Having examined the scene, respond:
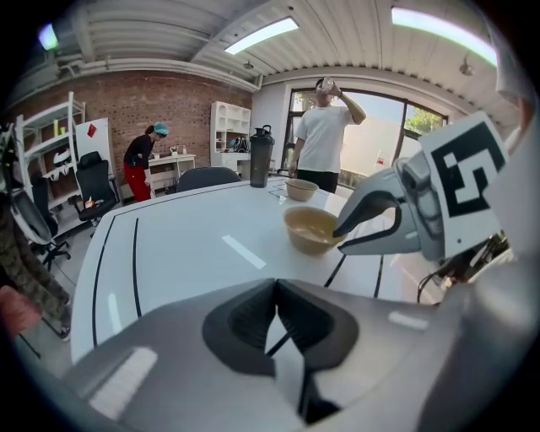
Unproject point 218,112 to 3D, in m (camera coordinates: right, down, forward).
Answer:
(-1.213, -2.274, 2.252)

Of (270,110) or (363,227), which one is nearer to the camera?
(363,227)

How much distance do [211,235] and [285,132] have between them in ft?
11.733

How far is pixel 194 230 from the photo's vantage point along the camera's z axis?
0.228 m

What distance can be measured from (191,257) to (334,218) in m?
0.265

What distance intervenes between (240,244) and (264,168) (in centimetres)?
32.8

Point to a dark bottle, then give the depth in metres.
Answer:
(260, 158), 0.430 metres

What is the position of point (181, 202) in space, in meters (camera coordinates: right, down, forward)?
(-0.261, -0.036, 0.317)

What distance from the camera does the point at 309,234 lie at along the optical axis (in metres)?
0.257

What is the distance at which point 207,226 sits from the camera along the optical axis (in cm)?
24.6

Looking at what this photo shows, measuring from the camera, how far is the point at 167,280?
0.131 metres

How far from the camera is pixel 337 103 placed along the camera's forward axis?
2.060 meters

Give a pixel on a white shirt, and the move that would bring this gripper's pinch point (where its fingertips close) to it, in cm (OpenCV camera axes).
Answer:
(322,139), offset (37.8, -64.5, 77.0)

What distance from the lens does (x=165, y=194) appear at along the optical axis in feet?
7.257

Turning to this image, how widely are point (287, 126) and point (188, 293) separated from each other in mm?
3731

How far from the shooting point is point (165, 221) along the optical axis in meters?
0.236

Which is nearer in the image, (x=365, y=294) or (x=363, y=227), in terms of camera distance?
(x=365, y=294)

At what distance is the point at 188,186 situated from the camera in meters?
0.677

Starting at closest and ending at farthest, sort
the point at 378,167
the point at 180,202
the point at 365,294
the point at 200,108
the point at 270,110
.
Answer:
the point at 365,294 → the point at 180,202 → the point at 378,167 → the point at 200,108 → the point at 270,110
